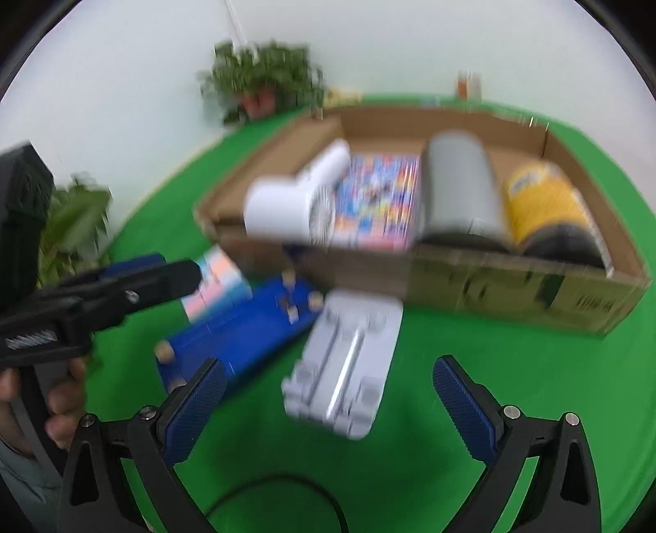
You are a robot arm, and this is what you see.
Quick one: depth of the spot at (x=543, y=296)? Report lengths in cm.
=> Approximately 13.2 cm
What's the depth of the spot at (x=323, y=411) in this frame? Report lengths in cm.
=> Approximately 15.0 cm
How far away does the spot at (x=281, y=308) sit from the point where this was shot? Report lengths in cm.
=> Approximately 18.9 cm
